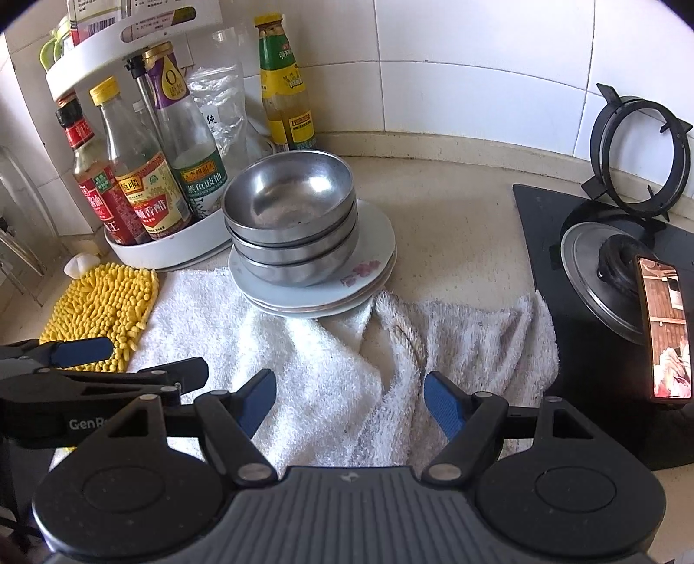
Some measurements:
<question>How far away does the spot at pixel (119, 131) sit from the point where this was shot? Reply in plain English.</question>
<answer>The z-distance from the camera to the spot at pixel (119, 131) is 257 millimetres.</answer>
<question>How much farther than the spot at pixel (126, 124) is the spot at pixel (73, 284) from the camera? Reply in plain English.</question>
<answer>How much farther the spot at pixel (73, 284) is than the spot at pixel (126, 124) from the camera: 128 millimetres.</answer>
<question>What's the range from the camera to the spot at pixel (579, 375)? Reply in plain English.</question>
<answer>The depth of the spot at pixel (579, 375) is 222 millimetres.</answer>
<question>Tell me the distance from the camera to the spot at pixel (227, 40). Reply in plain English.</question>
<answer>From the viewpoint of this photo, the spot at pixel (227, 40) is 393 millimetres away.</answer>
